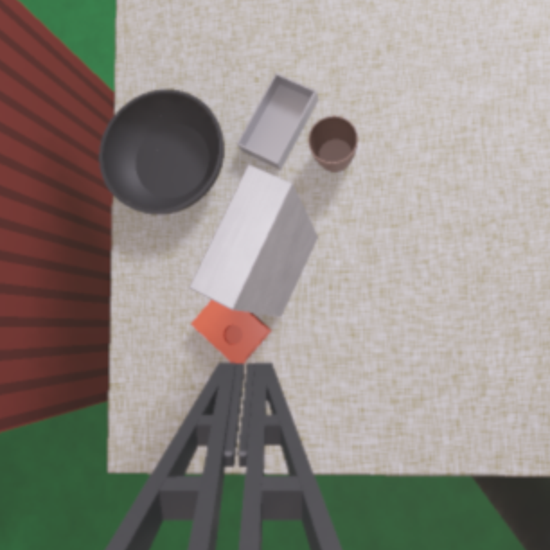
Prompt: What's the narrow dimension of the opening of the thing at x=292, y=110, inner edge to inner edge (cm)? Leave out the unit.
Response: 4

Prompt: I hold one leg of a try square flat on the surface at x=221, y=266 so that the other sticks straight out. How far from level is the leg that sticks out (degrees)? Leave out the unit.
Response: 90

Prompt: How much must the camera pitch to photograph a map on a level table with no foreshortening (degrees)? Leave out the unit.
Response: 11

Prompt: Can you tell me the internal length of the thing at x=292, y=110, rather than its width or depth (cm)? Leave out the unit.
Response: 8

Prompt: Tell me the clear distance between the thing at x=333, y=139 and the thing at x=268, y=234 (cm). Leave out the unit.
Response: 6

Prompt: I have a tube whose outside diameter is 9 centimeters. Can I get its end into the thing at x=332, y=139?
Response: no

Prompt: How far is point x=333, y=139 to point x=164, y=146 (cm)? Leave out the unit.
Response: 18

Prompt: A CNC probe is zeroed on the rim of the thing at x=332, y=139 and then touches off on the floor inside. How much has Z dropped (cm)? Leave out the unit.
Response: 5

